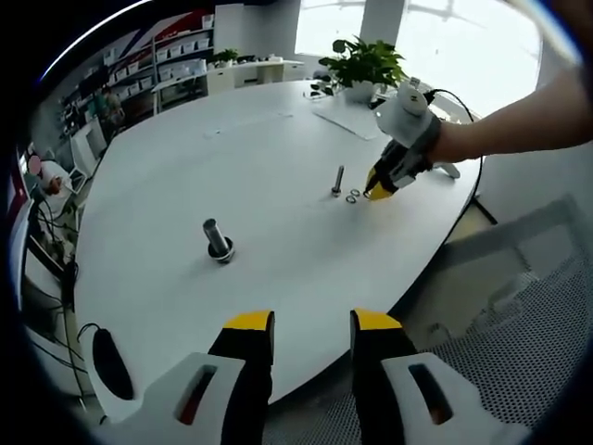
- closest between the spot at pixel (170, 235) and the spot at pixel (293, 164): The spot at pixel (170, 235)
- depth at the spot at pixel (389, 157): 29.3 cm
- depth of the spot at pixel (457, 105): 168.0 cm
